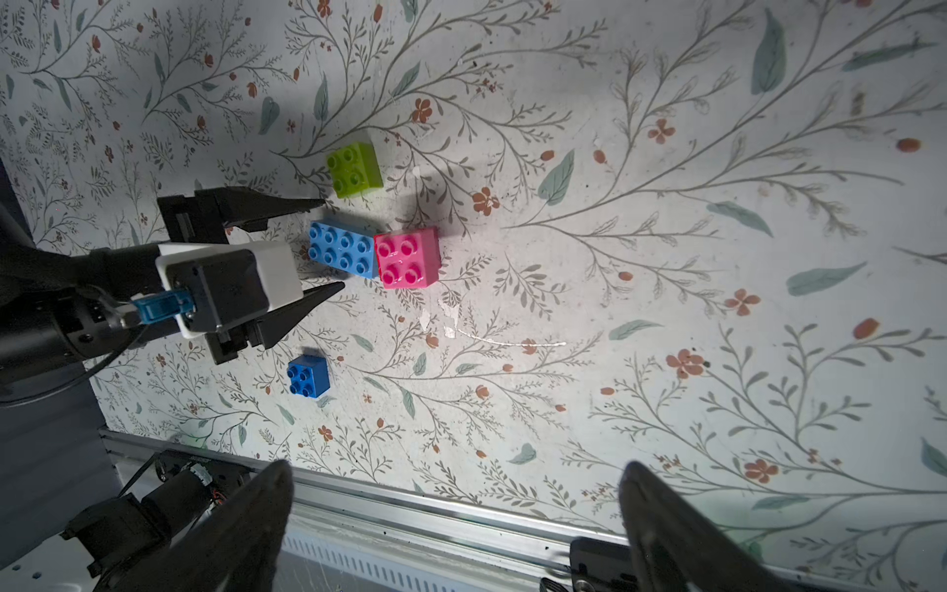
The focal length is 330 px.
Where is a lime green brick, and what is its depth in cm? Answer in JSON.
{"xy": [353, 165], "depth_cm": 24.8}
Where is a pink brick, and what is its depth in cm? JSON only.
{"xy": [409, 253], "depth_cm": 20.6}
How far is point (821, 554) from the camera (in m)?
0.209
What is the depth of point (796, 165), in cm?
17.1
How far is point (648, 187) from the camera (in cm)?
19.7
